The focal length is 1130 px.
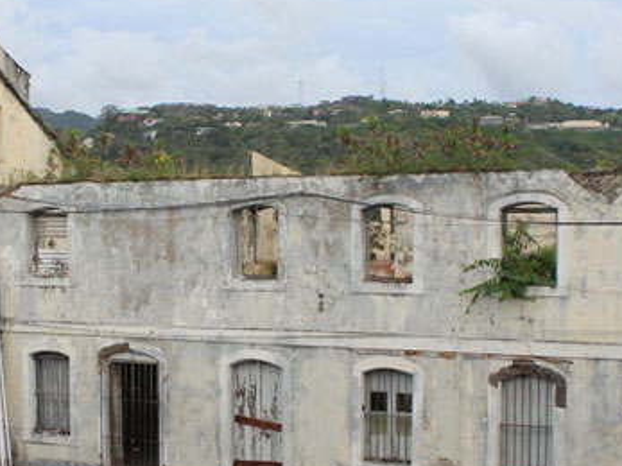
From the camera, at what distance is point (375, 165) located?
20351mm

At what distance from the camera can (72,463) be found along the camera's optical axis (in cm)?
2246

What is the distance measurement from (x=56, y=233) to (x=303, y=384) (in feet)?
20.6

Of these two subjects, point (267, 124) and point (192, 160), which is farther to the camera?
point (267, 124)

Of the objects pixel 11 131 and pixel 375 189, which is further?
pixel 11 131

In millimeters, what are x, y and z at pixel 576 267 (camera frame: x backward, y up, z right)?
(-19202, -580, 4288)

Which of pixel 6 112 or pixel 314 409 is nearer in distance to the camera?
pixel 314 409

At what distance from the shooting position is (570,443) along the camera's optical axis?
19.2 m

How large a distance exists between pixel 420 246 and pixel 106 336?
6.51 meters

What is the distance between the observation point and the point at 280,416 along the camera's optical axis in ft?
68.7

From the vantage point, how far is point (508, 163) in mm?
19636

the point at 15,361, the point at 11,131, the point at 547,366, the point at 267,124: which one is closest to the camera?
the point at 547,366

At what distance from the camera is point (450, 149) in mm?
20024

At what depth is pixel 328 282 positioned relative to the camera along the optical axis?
20497 millimetres

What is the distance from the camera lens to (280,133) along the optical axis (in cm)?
4288

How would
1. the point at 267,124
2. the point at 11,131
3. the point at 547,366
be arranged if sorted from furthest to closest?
the point at 267,124 > the point at 11,131 > the point at 547,366

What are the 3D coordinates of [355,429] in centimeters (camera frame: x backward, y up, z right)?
(-2035, -350, 78)

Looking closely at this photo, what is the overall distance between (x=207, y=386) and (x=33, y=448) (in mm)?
4310

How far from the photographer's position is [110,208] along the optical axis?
72.2ft

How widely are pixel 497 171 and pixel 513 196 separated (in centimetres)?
50

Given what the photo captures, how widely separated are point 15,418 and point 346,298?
25.3 ft

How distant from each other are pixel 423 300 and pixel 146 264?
5456 mm

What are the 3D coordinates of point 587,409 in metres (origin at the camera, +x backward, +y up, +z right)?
(-19.08, -2.88, 4.44)
